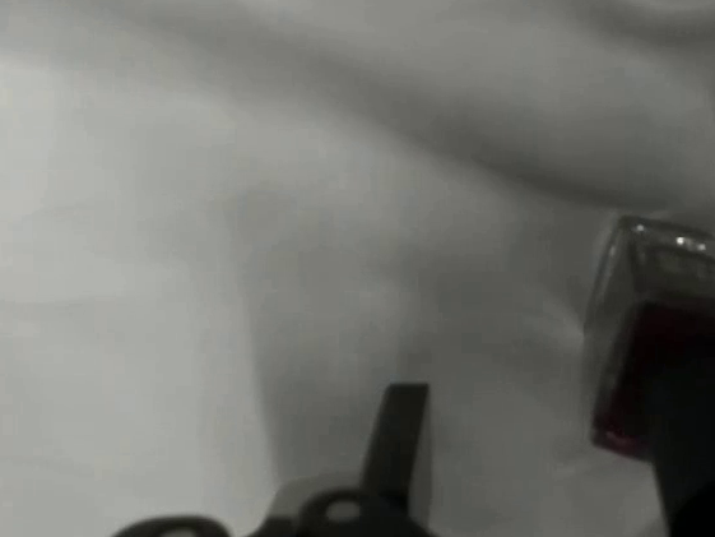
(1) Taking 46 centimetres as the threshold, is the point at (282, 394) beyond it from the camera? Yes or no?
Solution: No
